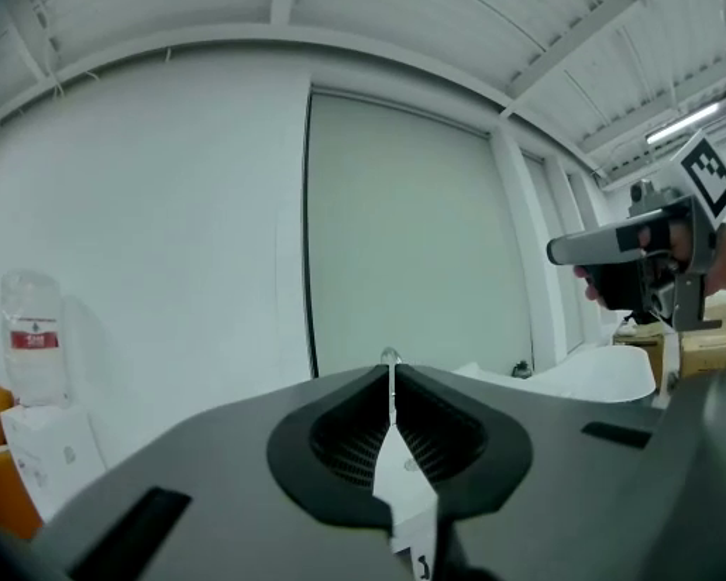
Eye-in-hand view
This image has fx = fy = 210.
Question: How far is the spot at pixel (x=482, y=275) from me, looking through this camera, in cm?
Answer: 118.8 cm

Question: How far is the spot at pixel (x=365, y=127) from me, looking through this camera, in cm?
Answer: 107.1 cm

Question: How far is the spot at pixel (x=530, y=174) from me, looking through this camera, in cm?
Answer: 154.5 cm

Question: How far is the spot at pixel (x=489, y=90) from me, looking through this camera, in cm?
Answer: 102.9 cm

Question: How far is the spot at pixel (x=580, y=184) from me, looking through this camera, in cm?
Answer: 175.7 cm

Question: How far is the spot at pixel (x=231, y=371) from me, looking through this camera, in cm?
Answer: 66.7 cm

